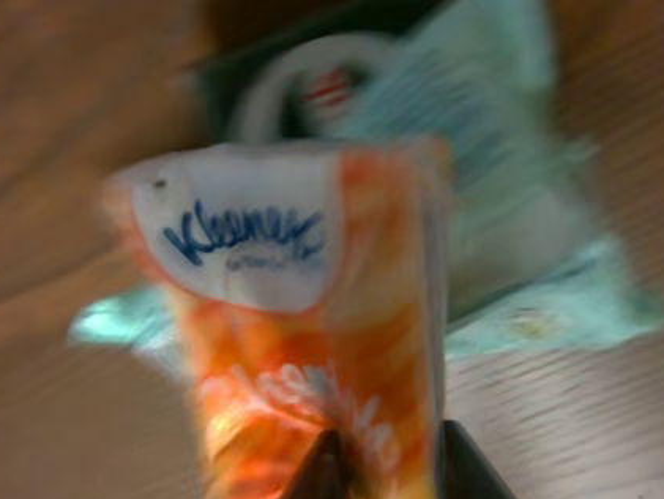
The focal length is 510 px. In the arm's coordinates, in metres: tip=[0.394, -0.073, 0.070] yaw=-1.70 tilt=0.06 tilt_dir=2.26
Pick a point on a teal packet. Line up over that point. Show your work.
Teal packet: pixel (546, 291)
Where the gripper would land: (391, 275)
Gap right in the image ≈ 0.037 m
Gap up in the image ≈ 0.020 m (as if seen from straight overhead; perspective puts the point's pixel below the landing spot)
Image right, in the arm's axes = (cos(yaw), sin(yaw)) = (cos(-1.70), sin(-1.70)) = (-0.129, -0.992)
Image up, in the arm's axes = (-sin(yaw), cos(yaw)) = (0.992, -0.129)
Move = gap right · image right + gap up · image up = 0.037 · (-0.129, -0.992) + 0.020 · (0.992, -0.129) = (0.015, -0.039) m
Target = tip + move = (0.394, -0.073) + (0.015, -0.039) = (0.409, -0.112) m
Length of the move = √(0.015² + (-0.039)²) = 0.042 m
Already lined up (within 0.02 m)? 0.042 ≥ 0.02, so no
